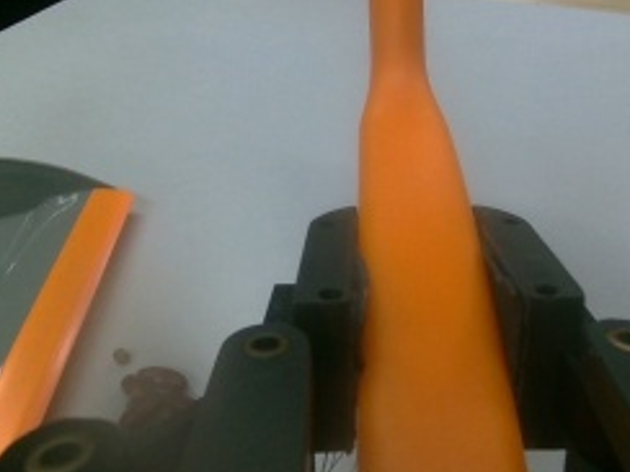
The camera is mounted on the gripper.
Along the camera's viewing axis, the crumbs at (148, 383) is 7 in out.
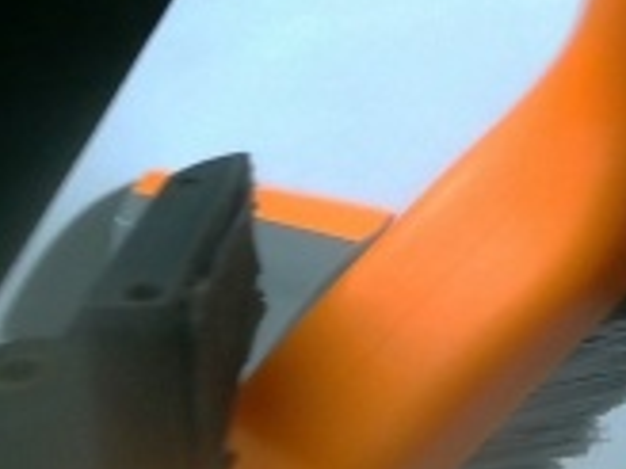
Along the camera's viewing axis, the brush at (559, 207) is 3 in out.
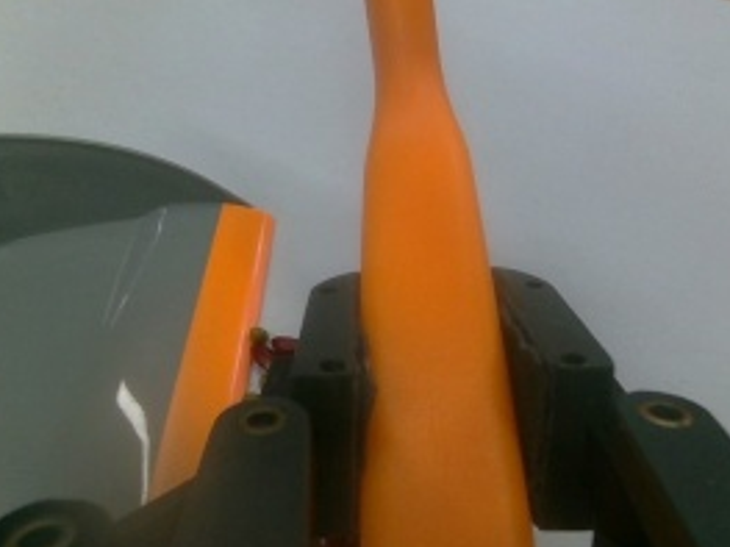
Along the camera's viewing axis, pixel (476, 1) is 12 in out.
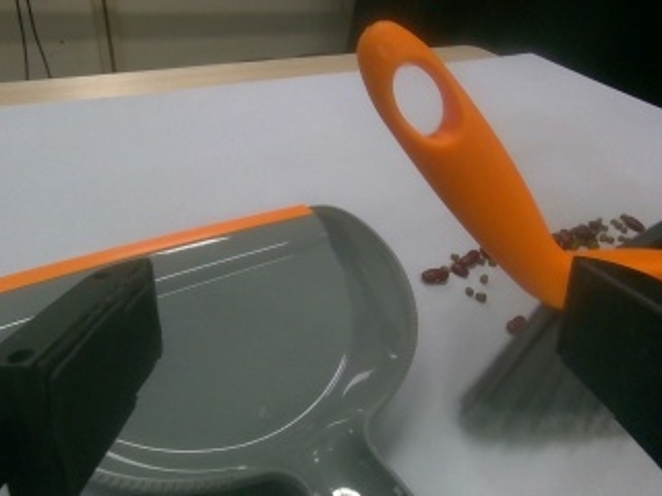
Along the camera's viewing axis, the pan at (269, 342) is 8 in out.
